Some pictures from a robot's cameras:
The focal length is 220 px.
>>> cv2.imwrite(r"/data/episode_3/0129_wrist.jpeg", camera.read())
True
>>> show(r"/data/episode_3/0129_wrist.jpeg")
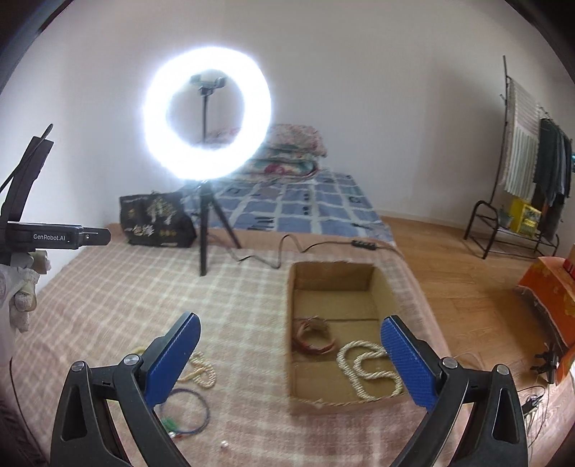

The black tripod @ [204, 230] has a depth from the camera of 18 inches.
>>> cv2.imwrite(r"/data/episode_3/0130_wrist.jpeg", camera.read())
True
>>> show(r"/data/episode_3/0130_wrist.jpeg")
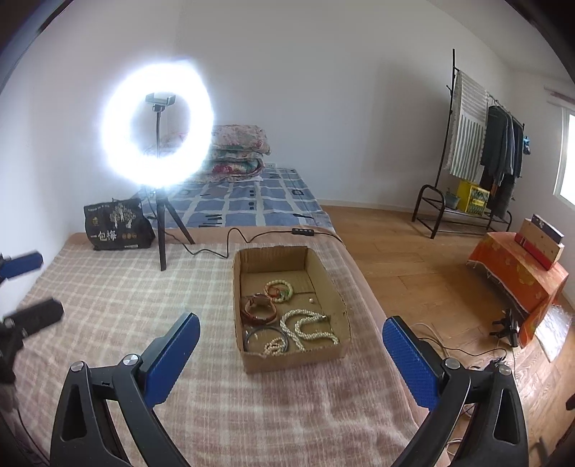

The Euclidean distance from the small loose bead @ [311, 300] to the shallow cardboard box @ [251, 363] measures 8 inches.
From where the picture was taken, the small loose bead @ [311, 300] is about 17 inches away.
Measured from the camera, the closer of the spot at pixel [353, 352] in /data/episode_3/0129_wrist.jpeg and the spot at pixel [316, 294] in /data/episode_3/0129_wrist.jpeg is the spot at pixel [353, 352] in /data/episode_3/0129_wrist.jpeg.
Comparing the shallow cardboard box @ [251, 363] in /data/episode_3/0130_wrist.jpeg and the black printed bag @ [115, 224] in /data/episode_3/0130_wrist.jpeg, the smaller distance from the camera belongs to the shallow cardboard box.
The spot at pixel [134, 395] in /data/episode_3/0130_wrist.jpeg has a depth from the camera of 2 inches.
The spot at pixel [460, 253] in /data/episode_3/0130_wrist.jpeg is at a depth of 54 inches.
